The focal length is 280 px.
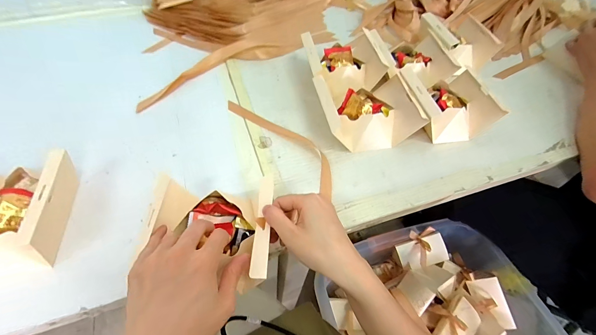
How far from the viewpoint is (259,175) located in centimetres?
43.7

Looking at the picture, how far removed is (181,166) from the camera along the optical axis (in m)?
0.441

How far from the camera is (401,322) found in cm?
29.7

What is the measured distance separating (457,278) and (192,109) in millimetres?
755

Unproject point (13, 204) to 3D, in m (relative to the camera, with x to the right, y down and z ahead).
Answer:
(-0.320, 0.042, 0.320)

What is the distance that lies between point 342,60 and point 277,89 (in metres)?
0.134

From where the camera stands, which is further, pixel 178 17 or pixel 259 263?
pixel 178 17

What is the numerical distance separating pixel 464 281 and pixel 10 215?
88.7 centimetres

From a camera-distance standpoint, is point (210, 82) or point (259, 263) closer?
point (259, 263)

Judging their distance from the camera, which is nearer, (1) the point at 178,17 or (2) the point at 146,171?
(2) the point at 146,171

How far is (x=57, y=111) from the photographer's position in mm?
483

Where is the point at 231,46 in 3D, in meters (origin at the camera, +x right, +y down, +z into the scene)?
(-0.141, -0.256, 0.603)

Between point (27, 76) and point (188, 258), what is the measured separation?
55.7 centimetres

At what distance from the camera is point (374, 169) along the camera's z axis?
0.457 metres

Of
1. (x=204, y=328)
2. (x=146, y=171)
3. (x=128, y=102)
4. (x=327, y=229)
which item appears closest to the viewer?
(x=204, y=328)

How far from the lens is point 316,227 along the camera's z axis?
29.1 centimetres

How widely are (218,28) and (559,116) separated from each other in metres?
0.723

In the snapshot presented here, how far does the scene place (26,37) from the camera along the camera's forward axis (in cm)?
59.2

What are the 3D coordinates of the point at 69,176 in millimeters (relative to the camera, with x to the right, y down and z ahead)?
(-297, 12, 369)

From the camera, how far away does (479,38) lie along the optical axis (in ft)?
1.984

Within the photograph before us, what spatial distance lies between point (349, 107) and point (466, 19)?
1.332 ft

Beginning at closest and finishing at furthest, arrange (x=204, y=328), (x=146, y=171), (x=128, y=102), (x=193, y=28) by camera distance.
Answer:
(x=204, y=328)
(x=146, y=171)
(x=128, y=102)
(x=193, y=28)

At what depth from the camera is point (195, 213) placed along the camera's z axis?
352 millimetres
